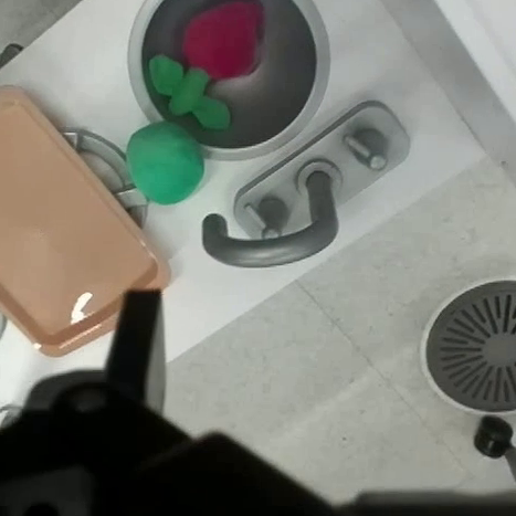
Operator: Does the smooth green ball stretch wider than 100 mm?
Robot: no
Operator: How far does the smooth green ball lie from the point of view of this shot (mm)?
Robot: 648 mm
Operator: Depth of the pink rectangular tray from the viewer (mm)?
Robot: 697 mm
